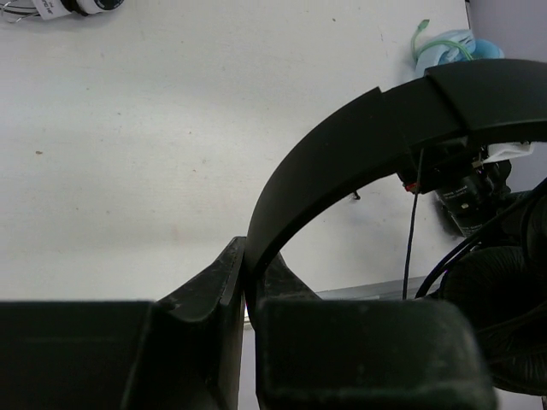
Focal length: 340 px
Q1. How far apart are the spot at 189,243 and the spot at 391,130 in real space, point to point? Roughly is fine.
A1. 41 centimetres

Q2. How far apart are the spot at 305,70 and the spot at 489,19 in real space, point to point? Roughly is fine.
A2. 57 centimetres

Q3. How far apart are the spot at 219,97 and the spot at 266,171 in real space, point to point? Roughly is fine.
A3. 13 centimetres

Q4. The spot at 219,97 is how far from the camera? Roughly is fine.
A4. 50 centimetres

